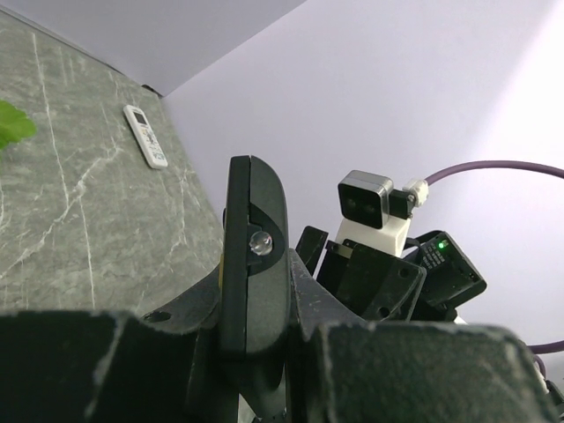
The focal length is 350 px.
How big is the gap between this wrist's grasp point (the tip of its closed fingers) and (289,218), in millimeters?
676

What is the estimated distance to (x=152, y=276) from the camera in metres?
0.513

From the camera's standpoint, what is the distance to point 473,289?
0.319m

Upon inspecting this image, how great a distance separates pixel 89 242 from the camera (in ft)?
1.434

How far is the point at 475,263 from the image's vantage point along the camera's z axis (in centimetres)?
74.2

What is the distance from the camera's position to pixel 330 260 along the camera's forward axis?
0.309 meters

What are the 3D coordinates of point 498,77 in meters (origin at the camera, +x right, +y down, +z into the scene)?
(0.458, -0.287, 0.718)

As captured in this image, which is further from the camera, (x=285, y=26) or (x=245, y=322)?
(x=285, y=26)

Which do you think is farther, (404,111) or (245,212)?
(404,111)

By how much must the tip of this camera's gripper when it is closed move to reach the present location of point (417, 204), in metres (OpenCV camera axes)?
(0.117, -0.025, 0.132)

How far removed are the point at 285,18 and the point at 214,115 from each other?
0.936 ft

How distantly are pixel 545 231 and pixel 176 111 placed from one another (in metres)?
0.889

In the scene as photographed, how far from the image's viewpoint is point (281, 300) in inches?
2.52

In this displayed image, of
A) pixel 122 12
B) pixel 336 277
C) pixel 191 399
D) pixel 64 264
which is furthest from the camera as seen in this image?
pixel 122 12

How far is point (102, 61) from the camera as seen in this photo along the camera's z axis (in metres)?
0.701

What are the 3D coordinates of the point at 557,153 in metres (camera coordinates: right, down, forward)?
(0.568, -0.123, 0.700)

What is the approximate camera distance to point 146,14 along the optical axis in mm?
645

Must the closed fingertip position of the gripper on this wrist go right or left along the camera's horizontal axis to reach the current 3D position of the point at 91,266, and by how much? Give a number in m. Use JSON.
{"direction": "left", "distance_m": 0.228}

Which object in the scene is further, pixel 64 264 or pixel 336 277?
pixel 64 264

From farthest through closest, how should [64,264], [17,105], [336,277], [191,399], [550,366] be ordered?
[550,366] → [17,105] → [64,264] → [336,277] → [191,399]

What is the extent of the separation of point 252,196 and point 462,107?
803 mm

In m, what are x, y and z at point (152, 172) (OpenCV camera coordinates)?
(-0.245, -0.079, 0.654)

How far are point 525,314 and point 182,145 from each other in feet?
2.877

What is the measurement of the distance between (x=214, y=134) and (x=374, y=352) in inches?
34.45

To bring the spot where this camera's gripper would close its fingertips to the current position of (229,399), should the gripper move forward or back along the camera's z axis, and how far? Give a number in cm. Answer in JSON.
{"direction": "back", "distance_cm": 6.3}

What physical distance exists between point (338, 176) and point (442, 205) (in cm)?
23.5

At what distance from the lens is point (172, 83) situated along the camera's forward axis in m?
0.863
